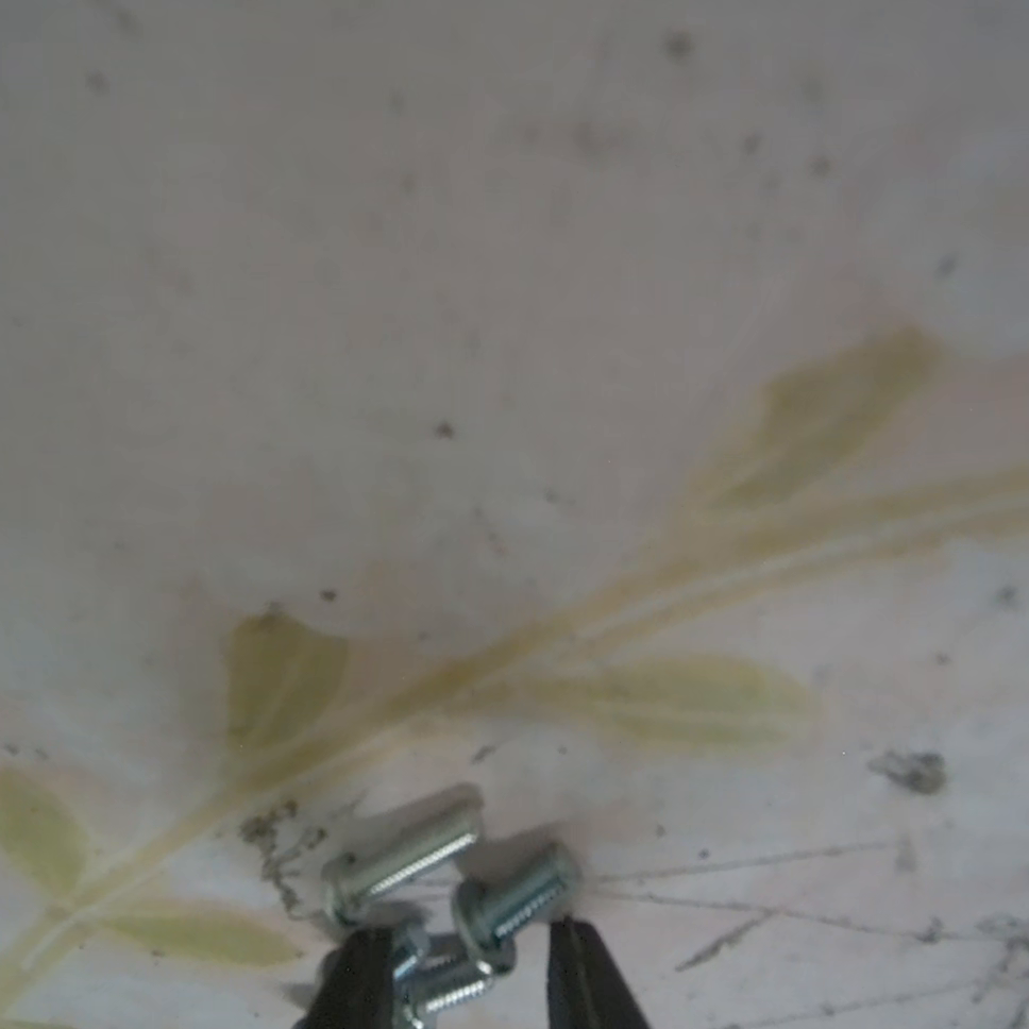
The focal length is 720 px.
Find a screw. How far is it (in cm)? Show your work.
Location: (502, 908)
Endpoints: (467, 950), (552, 842)
Size in pixels = sqrt((552 - 467)^2 + (950 - 842)^2) = 137 px
Actual size ≈ 1.8 cm
Distance from the camera = focal length * actual size / size in pixels = 720 * 1.8 / 137 = 9.5 cm
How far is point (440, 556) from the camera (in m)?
0.067
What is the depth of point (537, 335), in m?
0.056
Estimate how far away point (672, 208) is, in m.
0.050
